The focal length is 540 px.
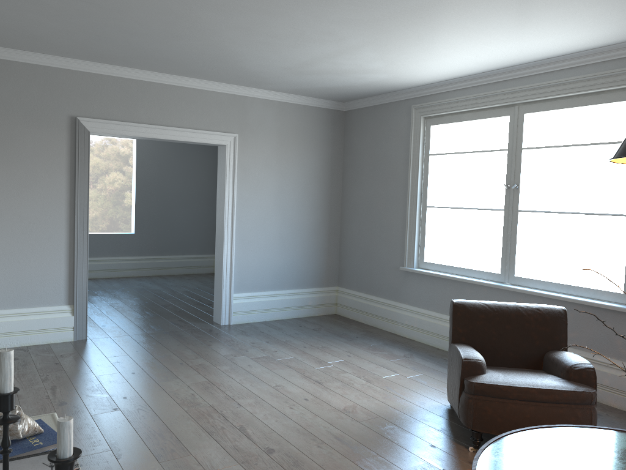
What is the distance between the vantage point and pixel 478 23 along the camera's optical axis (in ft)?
12.2

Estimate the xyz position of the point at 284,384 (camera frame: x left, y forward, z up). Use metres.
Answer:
(0.23, 4.36, -1.23)

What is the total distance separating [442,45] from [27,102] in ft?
12.4

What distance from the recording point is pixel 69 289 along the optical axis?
17.6 feet

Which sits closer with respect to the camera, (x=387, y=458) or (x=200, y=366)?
(x=387, y=458)

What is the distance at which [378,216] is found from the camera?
648 centimetres

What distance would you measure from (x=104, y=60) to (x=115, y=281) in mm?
4753

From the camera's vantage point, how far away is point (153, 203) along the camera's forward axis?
9.79 meters

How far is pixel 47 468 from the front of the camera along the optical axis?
123 centimetres

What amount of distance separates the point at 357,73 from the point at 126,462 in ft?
12.9

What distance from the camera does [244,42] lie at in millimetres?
4402

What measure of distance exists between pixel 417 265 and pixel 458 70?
2.11 meters

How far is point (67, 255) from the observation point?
5.33 metres

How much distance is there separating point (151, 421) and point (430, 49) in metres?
3.48

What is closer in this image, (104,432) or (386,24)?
(104,432)

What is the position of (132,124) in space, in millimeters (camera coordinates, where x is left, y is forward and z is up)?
(1841, 5542, 1092)

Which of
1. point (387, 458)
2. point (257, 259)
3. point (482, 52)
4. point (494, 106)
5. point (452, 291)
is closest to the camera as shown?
point (387, 458)

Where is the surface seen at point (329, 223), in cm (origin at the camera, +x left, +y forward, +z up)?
(-22, 703, 11)

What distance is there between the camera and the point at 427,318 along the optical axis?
5781 mm

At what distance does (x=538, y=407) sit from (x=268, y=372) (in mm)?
2265

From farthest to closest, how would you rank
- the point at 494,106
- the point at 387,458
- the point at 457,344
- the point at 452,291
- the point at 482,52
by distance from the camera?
the point at 452,291 → the point at 494,106 → the point at 482,52 → the point at 457,344 → the point at 387,458

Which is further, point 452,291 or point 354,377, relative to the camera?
point 452,291

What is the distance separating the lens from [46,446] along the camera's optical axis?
137 centimetres
